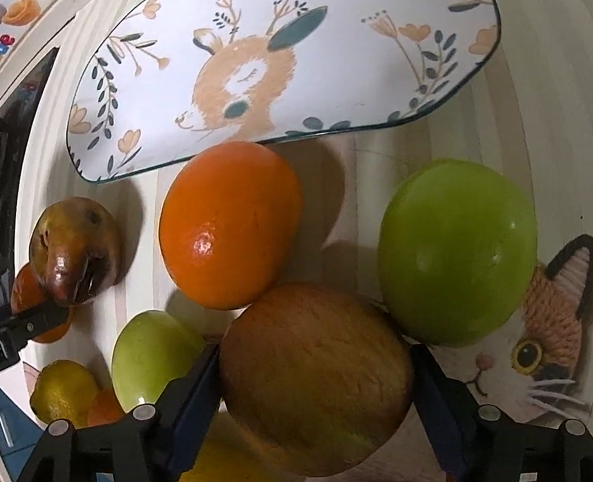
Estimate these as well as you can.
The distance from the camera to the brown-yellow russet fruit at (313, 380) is 8 centimetres.
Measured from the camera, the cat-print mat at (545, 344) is 10 centimetres away.
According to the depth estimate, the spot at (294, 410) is 8 centimetres from the camera.
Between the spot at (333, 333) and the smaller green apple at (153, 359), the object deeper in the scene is the smaller green apple at (153, 359).
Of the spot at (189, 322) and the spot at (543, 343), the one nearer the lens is the spot at (543, 343).
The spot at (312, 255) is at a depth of 14 centimetres.
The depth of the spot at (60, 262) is 14 centimetres.
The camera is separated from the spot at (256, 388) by 8 centimetres.
